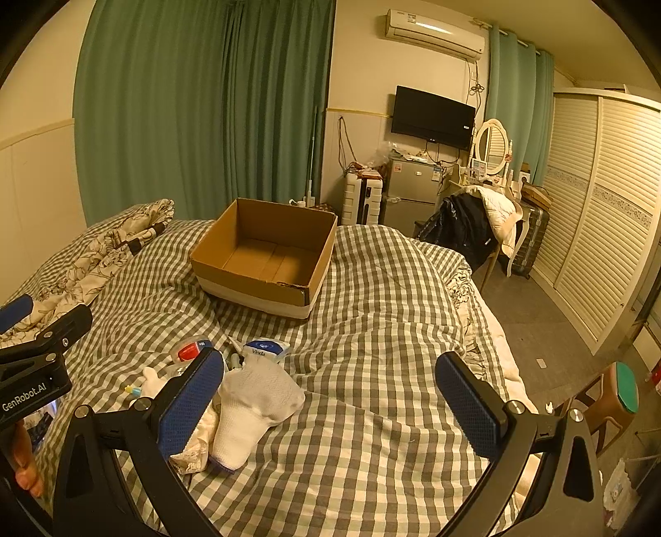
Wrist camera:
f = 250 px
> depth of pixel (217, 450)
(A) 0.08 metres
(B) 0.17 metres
(B) 0.17 metres
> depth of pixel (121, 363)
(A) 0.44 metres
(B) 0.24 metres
(B) 0.24 metres
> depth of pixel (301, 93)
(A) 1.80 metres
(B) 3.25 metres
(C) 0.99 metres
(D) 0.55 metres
(A) 1.80 metres
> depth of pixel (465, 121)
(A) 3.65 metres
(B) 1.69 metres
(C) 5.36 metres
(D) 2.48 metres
(B) 1.69 metres
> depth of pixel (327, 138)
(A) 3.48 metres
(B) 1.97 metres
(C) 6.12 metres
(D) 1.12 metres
(B) 1.97 metres
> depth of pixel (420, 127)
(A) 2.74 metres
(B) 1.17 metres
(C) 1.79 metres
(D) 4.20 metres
(C) 1.79 metres
